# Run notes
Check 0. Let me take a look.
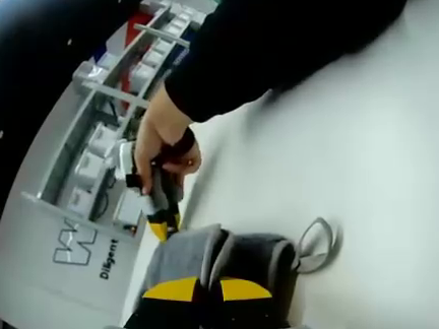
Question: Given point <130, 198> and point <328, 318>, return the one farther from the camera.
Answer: Point <130, 198> is further.

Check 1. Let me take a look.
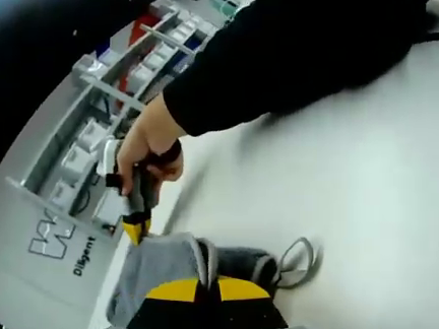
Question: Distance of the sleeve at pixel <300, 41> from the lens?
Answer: Estimated at 0.154 m.

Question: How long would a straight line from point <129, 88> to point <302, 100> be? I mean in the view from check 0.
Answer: ~3.196 m

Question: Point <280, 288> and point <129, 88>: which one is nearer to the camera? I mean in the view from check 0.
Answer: Point <280, 288> is closer to the camera.

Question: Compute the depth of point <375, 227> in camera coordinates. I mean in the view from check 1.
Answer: Estimated at 0.086 m.

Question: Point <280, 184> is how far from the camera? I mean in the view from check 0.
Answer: The camera is 0.169 m from point <280, 184>.

